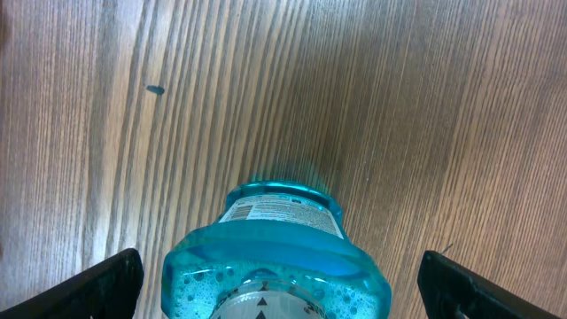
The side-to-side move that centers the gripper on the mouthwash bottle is 0.003 m to the left.
